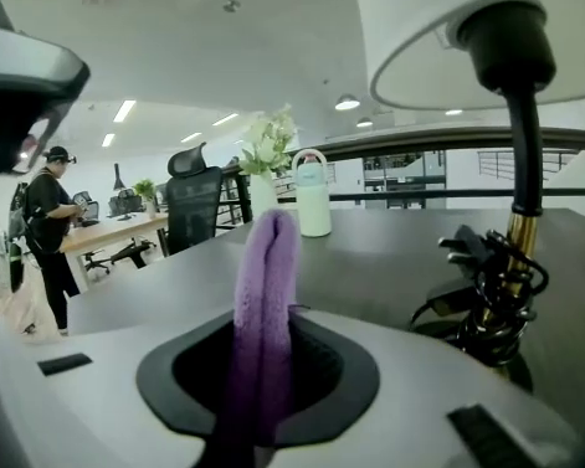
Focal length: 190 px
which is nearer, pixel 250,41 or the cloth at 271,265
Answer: the cloth at 271,265
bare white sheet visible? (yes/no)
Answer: no
